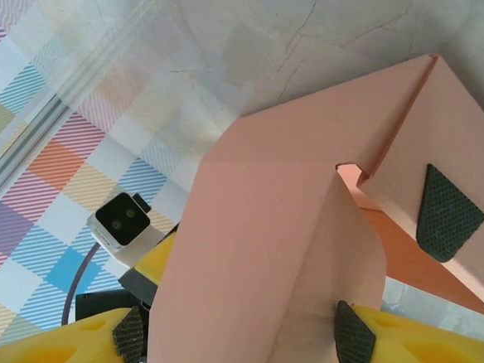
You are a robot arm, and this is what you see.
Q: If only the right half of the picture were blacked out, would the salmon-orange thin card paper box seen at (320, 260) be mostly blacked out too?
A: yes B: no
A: A
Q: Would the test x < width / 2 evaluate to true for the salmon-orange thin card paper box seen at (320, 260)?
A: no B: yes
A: A
